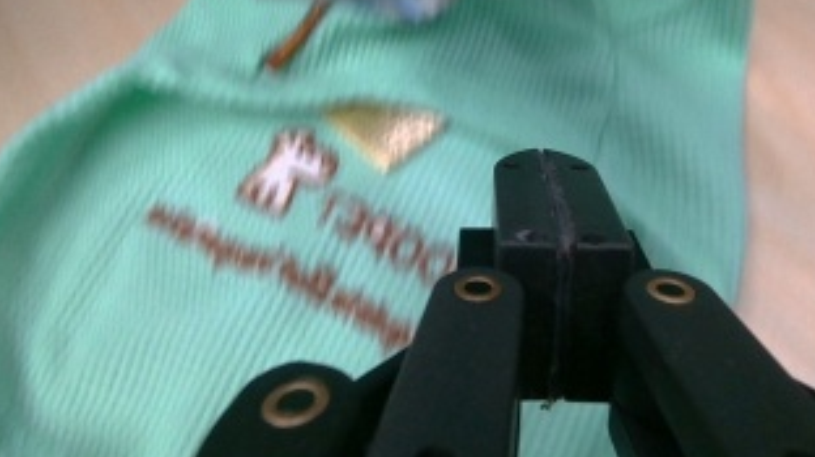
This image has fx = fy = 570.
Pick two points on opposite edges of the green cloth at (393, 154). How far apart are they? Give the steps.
Actual size ≈ 19.8 cm
Opposite edges: (1, 154), (740, 154)
Size in pixels = 740 − 1 = 739 px
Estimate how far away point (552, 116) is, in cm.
15.2
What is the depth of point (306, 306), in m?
0.132
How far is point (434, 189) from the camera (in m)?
0.144
